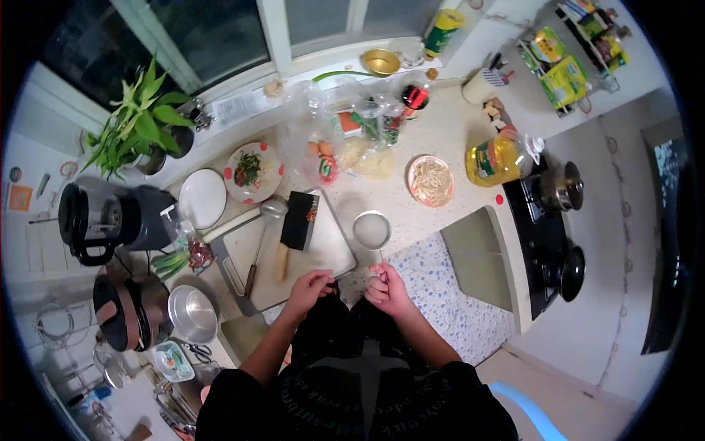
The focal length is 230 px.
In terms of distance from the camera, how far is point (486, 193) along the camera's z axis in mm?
799

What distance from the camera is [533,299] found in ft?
2.608

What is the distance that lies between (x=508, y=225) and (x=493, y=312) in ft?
4.468

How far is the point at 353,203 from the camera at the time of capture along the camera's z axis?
0.754 m

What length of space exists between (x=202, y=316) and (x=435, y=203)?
0.937 m

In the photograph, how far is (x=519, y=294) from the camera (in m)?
0.793

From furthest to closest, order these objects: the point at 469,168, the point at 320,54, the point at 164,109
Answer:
1. the point at 469,168
2. the point at 320,54
3. the point at 164,109

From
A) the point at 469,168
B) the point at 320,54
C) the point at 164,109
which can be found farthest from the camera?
the point at 469,168

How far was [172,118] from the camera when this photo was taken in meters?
0.313

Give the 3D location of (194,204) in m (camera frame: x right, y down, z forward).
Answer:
(-0.546, -0.038, 0.681)

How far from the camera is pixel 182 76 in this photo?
0.416m

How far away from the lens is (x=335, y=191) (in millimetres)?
739

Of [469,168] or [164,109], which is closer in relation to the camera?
[164,109]

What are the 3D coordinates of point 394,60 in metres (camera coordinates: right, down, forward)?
(0.159, -0.514, 0.615)

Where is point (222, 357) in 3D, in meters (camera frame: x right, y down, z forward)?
(-0.473, 0.536, 0.638)

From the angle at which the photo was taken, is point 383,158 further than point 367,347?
Yes

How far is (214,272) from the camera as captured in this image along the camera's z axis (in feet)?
2.188

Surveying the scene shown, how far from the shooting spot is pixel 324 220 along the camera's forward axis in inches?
28.39

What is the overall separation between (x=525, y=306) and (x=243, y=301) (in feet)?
4.076

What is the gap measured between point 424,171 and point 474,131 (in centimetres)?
39.2

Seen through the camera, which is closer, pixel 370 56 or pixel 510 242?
pixel 370 56

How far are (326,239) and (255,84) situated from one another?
541 mm

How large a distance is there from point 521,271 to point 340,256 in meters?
0.837
